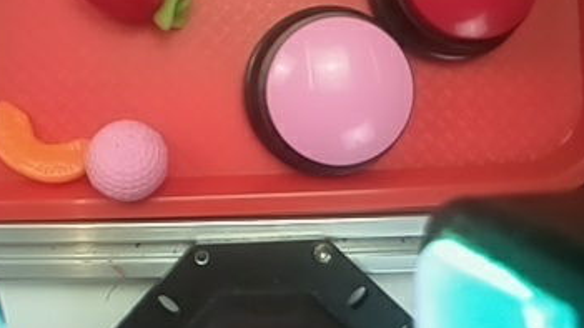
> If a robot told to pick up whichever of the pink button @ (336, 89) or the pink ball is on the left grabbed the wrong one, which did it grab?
the pink button
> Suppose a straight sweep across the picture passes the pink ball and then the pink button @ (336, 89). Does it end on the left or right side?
right
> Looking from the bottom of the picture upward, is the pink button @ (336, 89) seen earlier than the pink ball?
no
